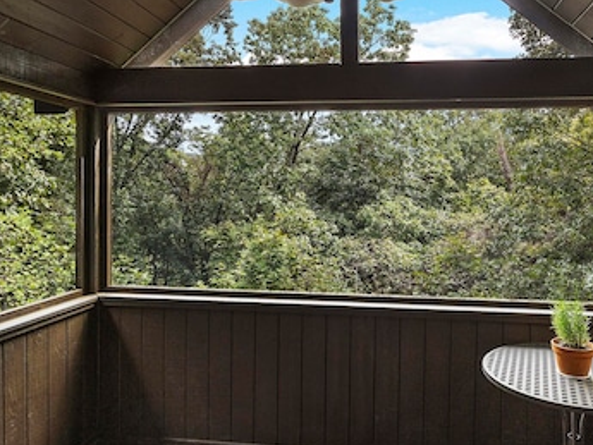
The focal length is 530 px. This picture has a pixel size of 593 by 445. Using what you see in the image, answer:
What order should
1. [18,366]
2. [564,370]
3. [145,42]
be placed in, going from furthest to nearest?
[145,42], [18,366], [564,370]

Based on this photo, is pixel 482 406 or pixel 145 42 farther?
pixel 145 42

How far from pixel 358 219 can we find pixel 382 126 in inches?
26.8

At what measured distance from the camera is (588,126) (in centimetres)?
309

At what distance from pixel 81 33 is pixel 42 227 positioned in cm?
119

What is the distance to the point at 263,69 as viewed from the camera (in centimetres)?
303

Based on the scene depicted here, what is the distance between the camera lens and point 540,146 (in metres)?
3.30

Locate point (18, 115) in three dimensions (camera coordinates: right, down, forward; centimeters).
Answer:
(-166, -63, 342)

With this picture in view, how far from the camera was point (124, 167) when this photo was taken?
358cm

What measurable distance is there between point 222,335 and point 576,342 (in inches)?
74.8

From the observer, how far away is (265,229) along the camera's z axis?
357 centimetres

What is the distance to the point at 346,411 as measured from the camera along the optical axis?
2.88 metres

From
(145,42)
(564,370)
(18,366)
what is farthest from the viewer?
(145,42)

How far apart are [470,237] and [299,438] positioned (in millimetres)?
1630

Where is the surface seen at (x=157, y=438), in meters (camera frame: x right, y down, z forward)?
(-0.82, 1.30, 3.12)

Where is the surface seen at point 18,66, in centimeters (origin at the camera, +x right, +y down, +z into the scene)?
(-127, -71, 264)

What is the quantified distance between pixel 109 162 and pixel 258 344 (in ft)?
4.81

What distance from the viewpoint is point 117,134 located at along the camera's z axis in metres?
3.70

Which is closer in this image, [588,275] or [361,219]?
[588,275]

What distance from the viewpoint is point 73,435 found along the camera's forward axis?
301cm

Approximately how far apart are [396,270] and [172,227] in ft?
4.91

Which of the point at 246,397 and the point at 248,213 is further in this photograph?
the point at 248,213

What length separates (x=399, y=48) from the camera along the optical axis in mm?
3144
